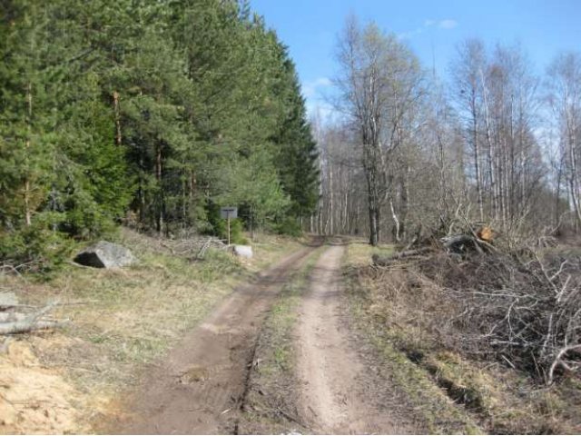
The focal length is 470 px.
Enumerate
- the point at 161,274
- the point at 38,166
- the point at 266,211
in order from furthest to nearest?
the point at 266,211 → the point at 161,274 → the point at 38,166

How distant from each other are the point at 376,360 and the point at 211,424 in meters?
3.29

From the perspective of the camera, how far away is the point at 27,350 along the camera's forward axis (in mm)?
6965

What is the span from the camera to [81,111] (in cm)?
1103

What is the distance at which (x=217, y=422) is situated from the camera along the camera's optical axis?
17.9 ft

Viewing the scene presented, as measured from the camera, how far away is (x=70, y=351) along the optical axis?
24.4 ft

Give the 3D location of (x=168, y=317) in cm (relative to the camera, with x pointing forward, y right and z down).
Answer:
(1044, -272, 221)

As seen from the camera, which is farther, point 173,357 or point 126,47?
point 126,47

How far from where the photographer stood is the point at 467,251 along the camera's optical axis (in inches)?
549

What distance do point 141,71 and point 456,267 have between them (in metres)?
10.1

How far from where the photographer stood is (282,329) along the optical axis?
31.2 ft

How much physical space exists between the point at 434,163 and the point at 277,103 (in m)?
10.7

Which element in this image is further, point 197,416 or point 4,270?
point 4,270

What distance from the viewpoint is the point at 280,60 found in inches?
1438

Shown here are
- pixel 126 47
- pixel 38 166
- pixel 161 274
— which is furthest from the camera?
pixel 161 274

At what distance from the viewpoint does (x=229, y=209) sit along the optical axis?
20484 millimetres

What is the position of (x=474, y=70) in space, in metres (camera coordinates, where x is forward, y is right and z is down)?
(32.06, 12.58, -10.09)

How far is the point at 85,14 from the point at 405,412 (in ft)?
33.8

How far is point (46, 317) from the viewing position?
8609 millimetres

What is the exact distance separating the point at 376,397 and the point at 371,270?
394 inches

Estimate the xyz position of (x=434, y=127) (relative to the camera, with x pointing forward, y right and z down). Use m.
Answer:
(32.00, 9.83, -6.17)

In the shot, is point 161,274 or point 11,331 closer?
point 11,331

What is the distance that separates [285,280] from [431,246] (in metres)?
5.14
